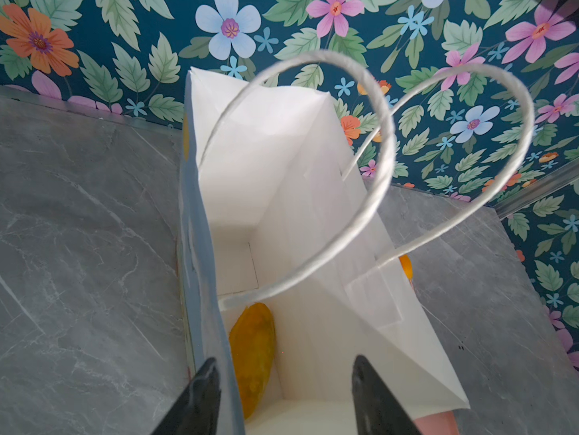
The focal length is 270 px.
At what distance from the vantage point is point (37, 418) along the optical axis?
0.840 feet

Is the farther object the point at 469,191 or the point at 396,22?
the point at 469,191

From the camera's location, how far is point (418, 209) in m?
0.641

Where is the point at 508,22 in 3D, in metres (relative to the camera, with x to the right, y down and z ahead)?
(0.324, -0.269, 0.398)

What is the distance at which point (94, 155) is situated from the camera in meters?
0.402

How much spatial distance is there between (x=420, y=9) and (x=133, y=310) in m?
0.537

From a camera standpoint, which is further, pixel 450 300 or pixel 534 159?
pixel 534 159

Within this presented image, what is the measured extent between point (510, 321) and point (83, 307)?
2.545ft

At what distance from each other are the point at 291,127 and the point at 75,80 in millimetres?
404

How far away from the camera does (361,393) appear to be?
0.082 meters

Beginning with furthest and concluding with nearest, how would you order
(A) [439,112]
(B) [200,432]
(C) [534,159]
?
(C) [534,159] → (A) [439,112] → (B) [200,432]

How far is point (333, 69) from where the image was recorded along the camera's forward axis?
1.432 feet

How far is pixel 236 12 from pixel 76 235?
1.135 ft

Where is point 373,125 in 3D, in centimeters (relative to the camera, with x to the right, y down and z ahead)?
(16.6, -17.1, 53.5)

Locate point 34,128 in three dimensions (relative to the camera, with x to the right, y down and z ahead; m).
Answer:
(-0.372, -0.122, 0.388)

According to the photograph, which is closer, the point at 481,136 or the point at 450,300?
the point at 450,300

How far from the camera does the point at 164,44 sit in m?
0.386

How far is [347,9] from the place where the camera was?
0.371 metres

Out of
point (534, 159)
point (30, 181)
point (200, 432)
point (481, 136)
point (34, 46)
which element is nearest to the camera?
point (200, 432)

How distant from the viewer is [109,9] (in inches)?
13.74

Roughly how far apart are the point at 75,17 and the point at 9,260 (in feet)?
0.982

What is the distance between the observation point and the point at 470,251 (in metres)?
0.640

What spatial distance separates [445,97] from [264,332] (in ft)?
1.624
